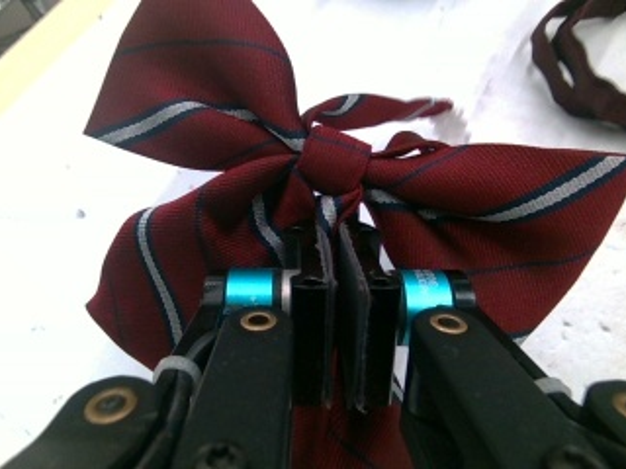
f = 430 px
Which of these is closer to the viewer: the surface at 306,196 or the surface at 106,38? The surface at 306,196 is closer to the camera.
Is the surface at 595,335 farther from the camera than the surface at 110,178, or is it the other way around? The surface at 110,178 is more distant.
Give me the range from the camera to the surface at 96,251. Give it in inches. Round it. Estimated at 8in.
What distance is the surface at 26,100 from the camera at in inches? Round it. 10in.
